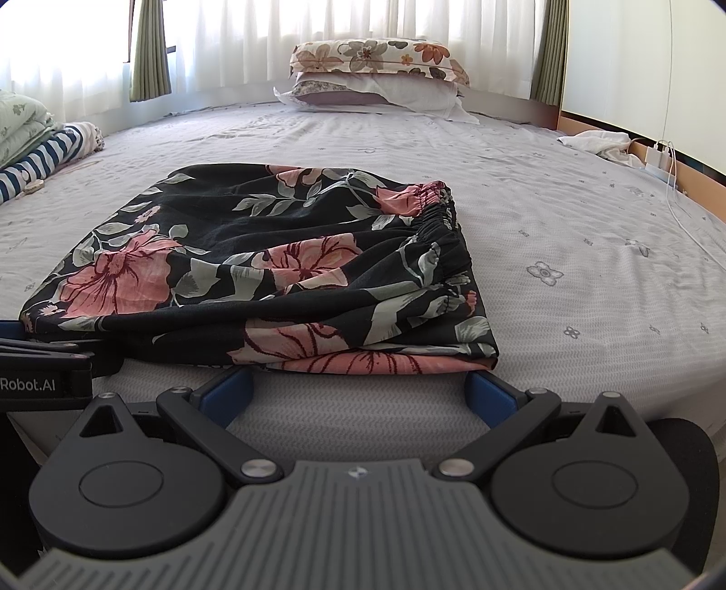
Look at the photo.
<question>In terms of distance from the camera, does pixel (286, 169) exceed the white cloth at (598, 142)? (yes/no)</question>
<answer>No</answer>
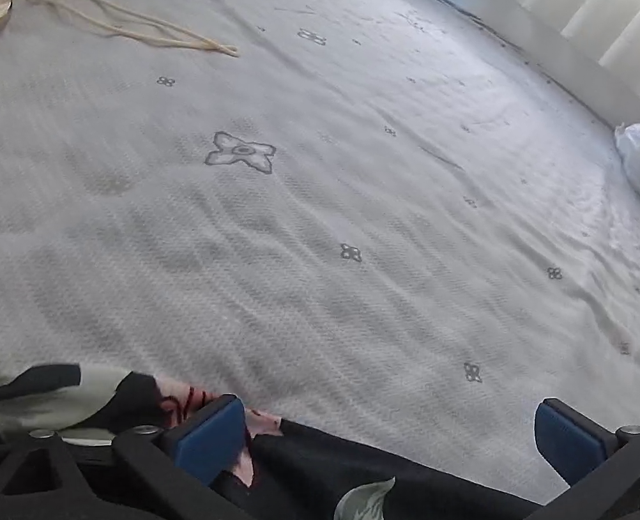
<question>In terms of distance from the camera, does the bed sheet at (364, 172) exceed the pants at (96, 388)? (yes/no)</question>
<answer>Yes</answer>
